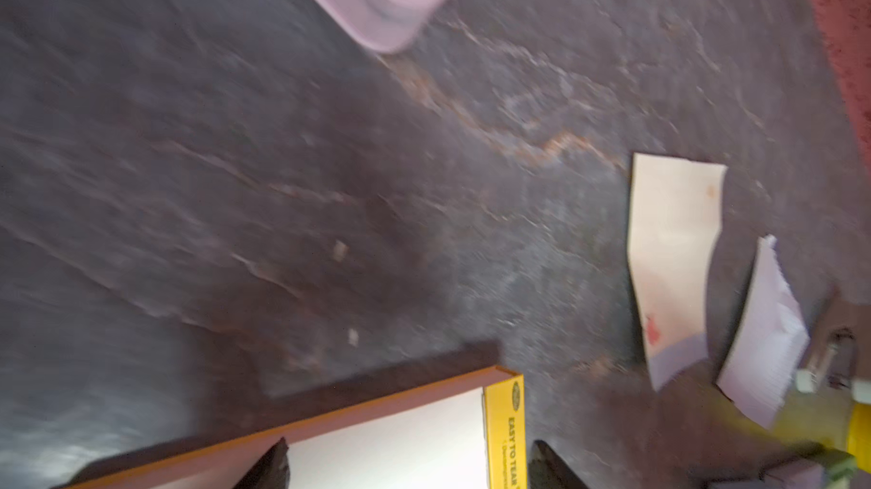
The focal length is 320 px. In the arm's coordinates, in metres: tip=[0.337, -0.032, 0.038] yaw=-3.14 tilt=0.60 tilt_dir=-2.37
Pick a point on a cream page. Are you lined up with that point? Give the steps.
Cream page: at (669, 260)
Spot straight below the gripper: (388, 432)
Gap right in the image: about 0.192 m
Gap up in the image: about 0.054 m
Image right, in the arm's axes = (cos(yaw), sin(yaw)) = (cos(-3.14), sin(-3.14)) = (-1.000, -0.002)
Image up, in the arm's axes = (-sin(yaw), cos(yaw)) = (0.002, -1.000)
Move = gap right * image right + gap up * image up = 0.192 * (-1.000, -0.002) + 0.054 * (0.002, -1.000) = (-0.192, -0.054) m
New position = tip + move = (0.337, -0.032) + (-0.192, -0.054) = (0.145, -0.086) m
Distance to move = sqrt((-0.192)^2 + (-0.054)^2) = 0.199 m
Lined up (within 0.02 m)? 0.199 >= 0.02, so no
